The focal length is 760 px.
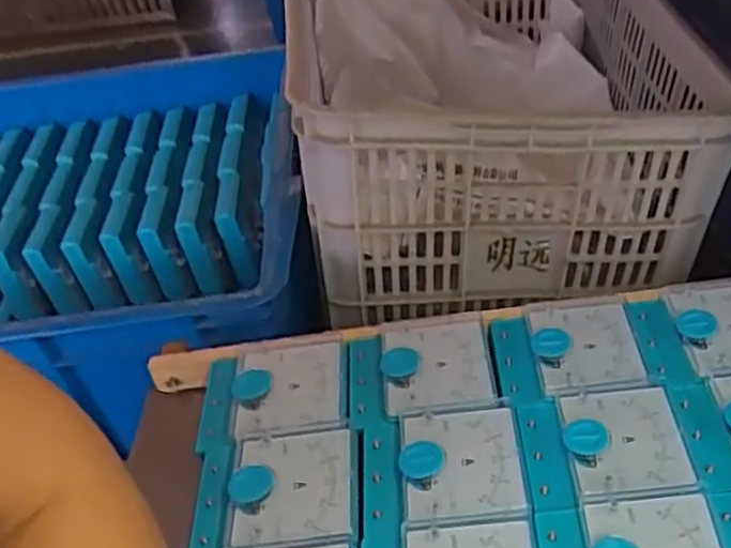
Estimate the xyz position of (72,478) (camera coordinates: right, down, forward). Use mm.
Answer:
(-112, 80, 304)

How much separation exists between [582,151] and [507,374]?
0.731 feet

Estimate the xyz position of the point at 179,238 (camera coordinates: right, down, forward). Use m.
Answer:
(-0.209, -0.037, 0.930)

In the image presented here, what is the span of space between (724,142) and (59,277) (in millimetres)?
742

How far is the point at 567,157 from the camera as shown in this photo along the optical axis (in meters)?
0.69

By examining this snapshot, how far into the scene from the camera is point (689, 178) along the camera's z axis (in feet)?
2.29

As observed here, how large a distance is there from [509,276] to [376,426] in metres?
0.28

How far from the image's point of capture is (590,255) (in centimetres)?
75.6

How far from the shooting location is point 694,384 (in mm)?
531

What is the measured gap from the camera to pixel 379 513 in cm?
49.7

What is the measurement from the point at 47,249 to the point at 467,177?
507 mm

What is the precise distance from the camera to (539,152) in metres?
0.67

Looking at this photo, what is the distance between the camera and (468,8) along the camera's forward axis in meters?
1.14

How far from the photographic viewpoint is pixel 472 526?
1.535ft

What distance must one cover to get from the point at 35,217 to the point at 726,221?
2.579 feet

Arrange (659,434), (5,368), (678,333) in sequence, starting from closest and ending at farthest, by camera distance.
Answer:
(5,368), (659,434), (678,333)

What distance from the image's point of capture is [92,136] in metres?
1.12

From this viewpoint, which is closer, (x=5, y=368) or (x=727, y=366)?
(x=5, y=368)

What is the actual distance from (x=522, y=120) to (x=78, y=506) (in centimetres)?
47.4

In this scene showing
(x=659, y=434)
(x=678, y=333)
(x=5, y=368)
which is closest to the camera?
(x=5, y=368)

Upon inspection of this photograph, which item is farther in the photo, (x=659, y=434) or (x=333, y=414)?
(x=333, y=414)

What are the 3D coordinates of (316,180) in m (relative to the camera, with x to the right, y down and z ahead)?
(-0.040, -0.081, 0.711)
